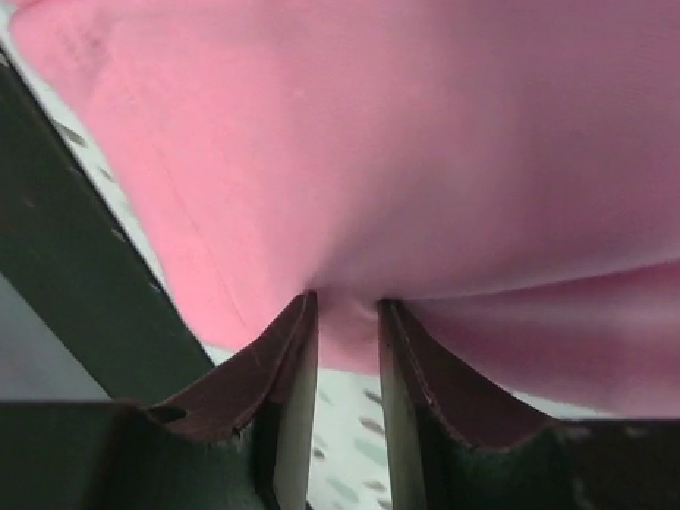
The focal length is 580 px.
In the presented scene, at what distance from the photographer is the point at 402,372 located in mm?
101

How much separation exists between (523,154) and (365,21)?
1.38 inches

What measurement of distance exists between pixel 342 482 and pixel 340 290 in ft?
0.50

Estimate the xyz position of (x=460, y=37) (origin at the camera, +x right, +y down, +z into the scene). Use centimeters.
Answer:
(1.9, -3.4, 9.0)

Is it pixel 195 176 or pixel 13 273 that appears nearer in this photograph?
pixel 195 176

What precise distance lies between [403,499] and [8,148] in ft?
0.55

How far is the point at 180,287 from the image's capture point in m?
0.19

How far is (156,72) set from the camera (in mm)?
128

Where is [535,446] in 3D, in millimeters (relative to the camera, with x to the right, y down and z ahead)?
(14, 14, 41)

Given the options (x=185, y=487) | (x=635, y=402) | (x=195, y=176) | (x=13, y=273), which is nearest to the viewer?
(x=185, y=487)

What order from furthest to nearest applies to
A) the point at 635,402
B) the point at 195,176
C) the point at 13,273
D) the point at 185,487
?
1. the point at 13,273
2. the point at 195,176
3. the point at 635,402
4. the point at 185,487

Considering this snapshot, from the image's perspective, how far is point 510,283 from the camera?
0.386ft

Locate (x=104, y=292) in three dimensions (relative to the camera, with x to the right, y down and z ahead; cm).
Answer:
(-9.5, 1.5, 23.5)

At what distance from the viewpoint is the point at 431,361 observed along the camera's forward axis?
9.8 cm

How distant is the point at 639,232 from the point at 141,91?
0.11m

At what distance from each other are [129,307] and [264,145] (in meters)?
0.14

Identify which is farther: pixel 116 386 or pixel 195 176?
pixel 116 386

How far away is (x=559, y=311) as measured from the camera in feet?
0.39

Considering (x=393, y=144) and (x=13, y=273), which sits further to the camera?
(x=13, y=273)

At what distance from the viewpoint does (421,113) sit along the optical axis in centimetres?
10.2

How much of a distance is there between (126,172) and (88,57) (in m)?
0.03

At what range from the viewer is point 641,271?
105 mm

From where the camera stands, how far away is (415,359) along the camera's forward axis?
0.10 m
